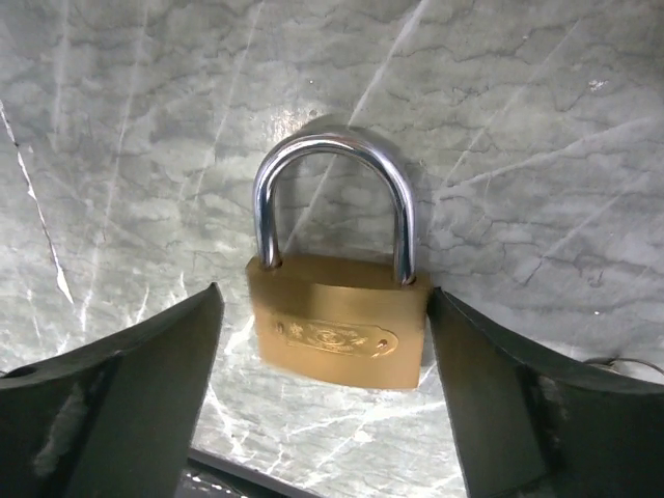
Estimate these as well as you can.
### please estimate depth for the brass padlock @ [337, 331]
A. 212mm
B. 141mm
B

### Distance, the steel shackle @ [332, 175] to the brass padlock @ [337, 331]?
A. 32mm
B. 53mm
B

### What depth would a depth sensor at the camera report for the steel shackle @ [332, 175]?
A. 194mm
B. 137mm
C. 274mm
B

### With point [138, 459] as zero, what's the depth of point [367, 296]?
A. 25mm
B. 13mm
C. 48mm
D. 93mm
C

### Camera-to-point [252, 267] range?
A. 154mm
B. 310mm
A

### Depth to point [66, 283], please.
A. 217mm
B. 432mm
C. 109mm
A

